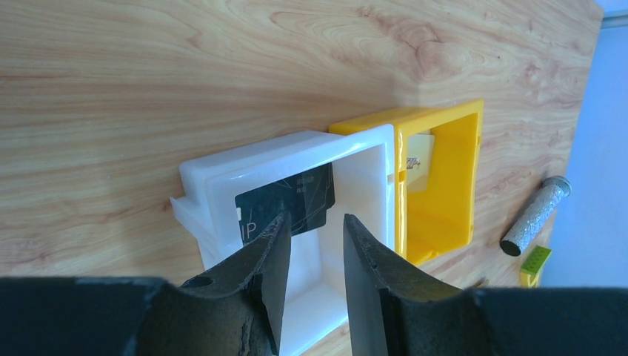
What's the grasp width for the glittery silver cylinder? Answer in cm. Roughly is fine. -> Around 4 cm across.
What's the distance between the glittery silver cylinder at 555,190 and the dark credit card at 299,194? Answer in cm. Roughly is fine. -> My estimate is 65 cm.
Need depth of the glittery silver cylinder from the camera. Answer in cm. Roughly is fine. -> About 64 cm.
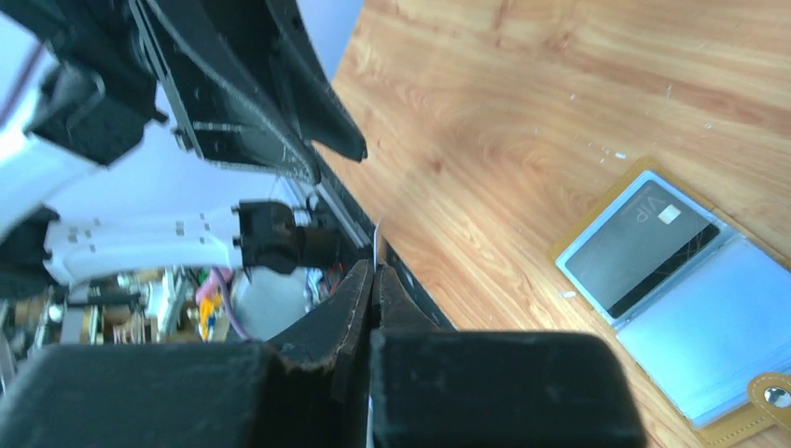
What's the grasp width for the black credit card? Answer in cm. Roughly is fine. -> Around 5 cm across.
What's the distance between the black credit card at 655,233 and the card holder at 756,415? Answer in cm. Roughly is fine. -> My estimate is 11 cm.
Need depth of the card holder at 756,415 from the camera. Answer in cm. Roughly is fine. -> About 21 cm.
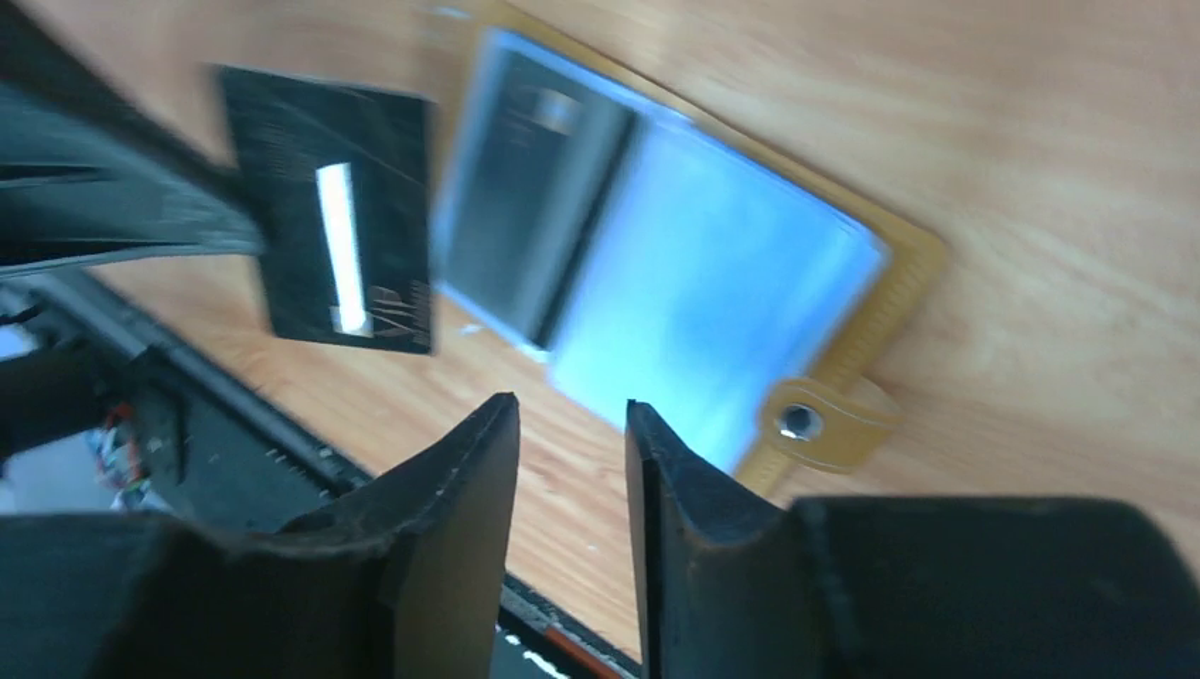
What's the grasp width for the dark card at 331,144? Answer in cm. Roughly is fine. -> Around 5 cm across.
Need depth of the dark card at 331,144 from the camera. Answer in cm. Roughly is fine. -> About 15 cm.
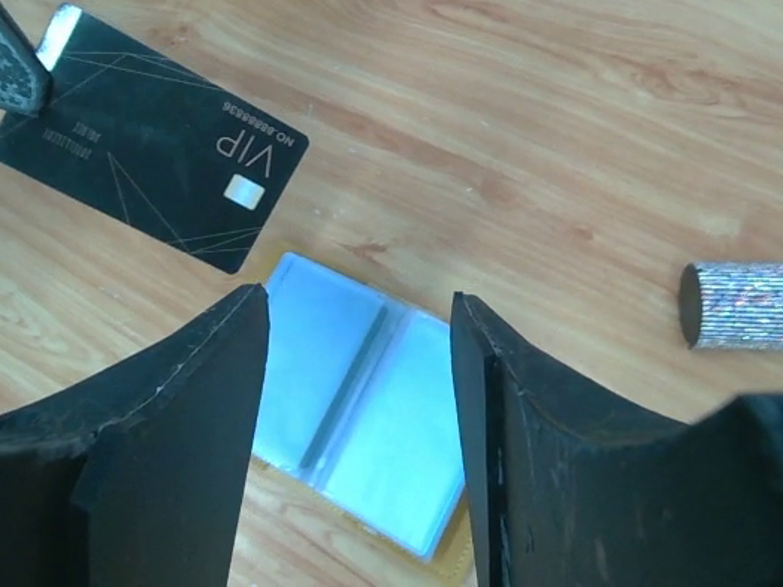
What's the grasp width for the thin credit card? Answer in cm. Roughly is fine. -> Around 5 cm across.
Need depth of the glittery silver cylinder from the camera. Answer in cm. Roughly is fine. -> About 27 cm.
